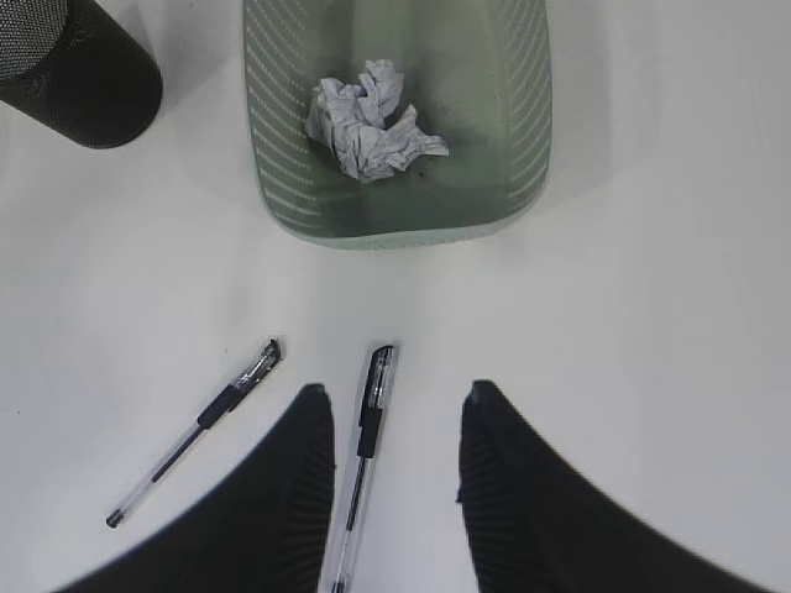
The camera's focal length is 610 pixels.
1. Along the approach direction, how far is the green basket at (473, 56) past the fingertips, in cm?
I'd say 31.4 cm.
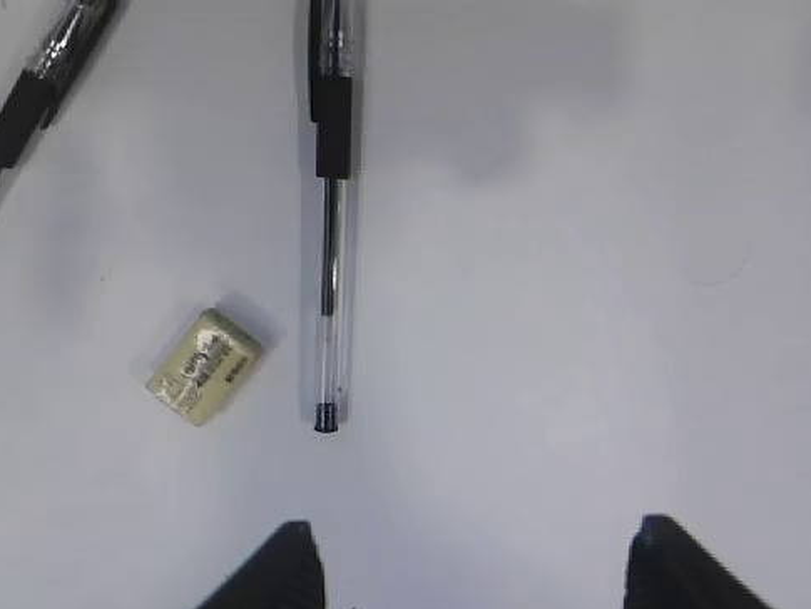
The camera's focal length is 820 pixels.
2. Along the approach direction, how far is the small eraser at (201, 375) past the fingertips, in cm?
I'd say 14.2 cm.
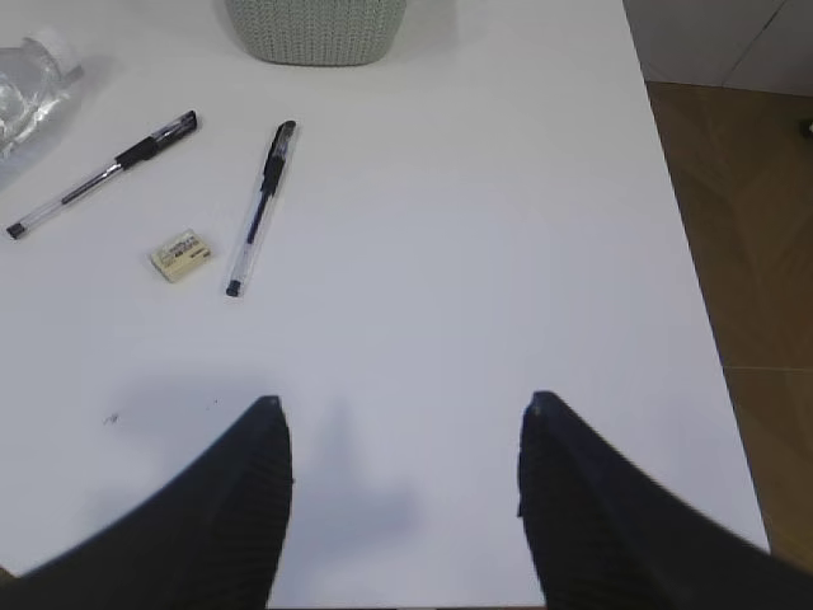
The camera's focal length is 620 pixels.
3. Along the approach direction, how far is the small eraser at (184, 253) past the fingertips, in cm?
I'd say 28.0 cm.
